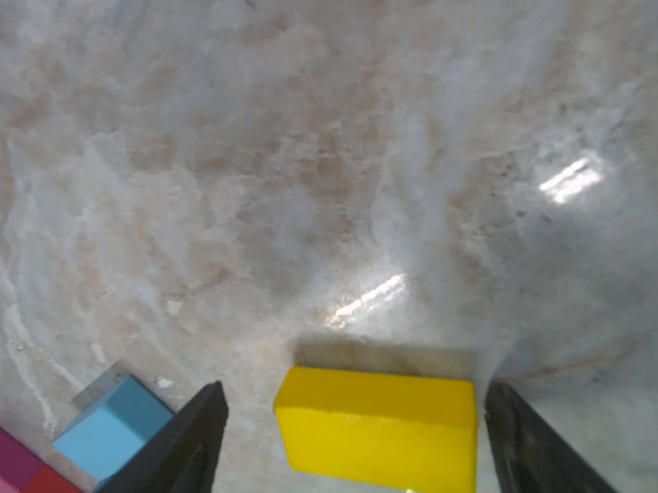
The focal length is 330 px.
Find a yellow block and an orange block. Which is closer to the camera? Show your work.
Yellow block: at (387, 430), depth ≈ 9.2 cm
Orange block: at (59, 491), depth ≈ 19.4 cm
Comparison: 9.2 < 19.4
Answer: yellow block
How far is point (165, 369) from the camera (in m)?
0.13
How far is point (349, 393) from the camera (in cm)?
9.9
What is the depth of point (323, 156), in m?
0.08
